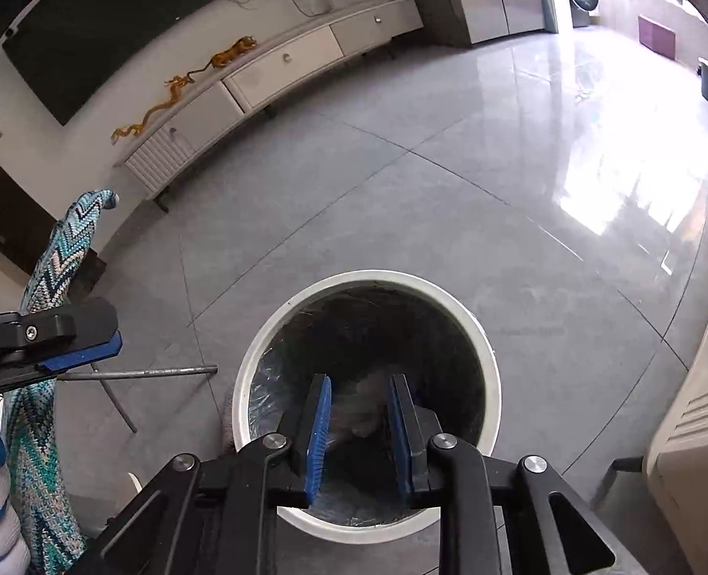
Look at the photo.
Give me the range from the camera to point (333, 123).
Close to 108.0cm.
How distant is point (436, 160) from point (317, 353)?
It comes to 63.9cm.
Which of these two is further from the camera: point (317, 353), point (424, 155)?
Probably point (424, 155).
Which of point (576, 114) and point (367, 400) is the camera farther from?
Point (576, 114) is deeper.
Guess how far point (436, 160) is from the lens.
The camera is 74.7cm from point (436, 160).
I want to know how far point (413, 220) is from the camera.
Around 66.0cm.
